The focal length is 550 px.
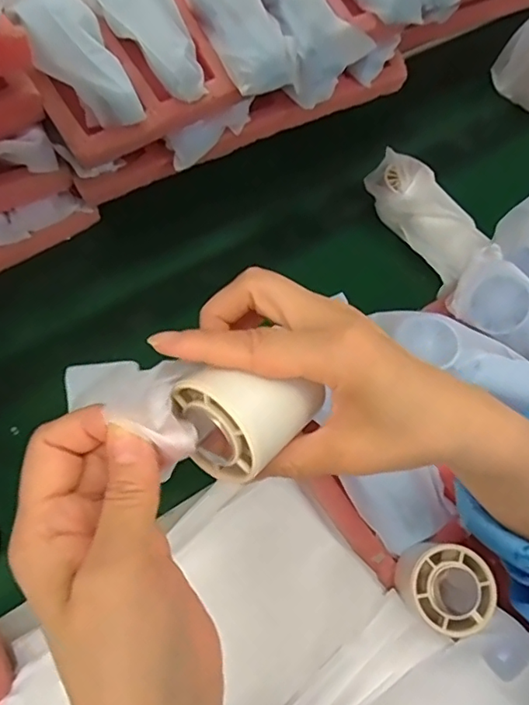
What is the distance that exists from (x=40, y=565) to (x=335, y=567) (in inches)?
9.99

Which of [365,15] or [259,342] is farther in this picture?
[365,15]

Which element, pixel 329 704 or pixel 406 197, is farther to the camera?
pixel 406 197

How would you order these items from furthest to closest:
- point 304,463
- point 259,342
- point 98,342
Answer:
point 98,342, point 304,463, point 259,342

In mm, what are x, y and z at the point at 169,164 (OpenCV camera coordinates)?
(-105, -209, 605)

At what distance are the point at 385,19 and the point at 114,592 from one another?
24.97 inches

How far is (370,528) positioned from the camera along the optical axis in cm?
41.4

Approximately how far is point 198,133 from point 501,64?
1.461 ft

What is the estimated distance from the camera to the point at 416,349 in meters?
0.451

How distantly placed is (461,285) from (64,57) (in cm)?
42.7

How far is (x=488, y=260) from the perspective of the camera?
0.471 m

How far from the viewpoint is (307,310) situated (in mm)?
251

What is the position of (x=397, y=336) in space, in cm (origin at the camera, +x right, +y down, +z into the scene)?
(11.2, -1.4, 46.0)

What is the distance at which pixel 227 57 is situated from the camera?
0.565 meters

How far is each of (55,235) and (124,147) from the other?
5.38 inches

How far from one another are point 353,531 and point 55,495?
0.860 feet

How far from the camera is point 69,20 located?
52.1 centimetres

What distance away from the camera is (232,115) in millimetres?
608

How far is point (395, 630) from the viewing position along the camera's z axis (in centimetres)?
37.6

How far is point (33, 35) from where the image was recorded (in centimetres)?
52.1

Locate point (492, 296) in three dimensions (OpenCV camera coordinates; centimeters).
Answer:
(19.7, -4.9, 46.5)

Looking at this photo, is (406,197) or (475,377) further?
(406,197)

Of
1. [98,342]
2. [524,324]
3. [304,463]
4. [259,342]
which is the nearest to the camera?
[259,342]
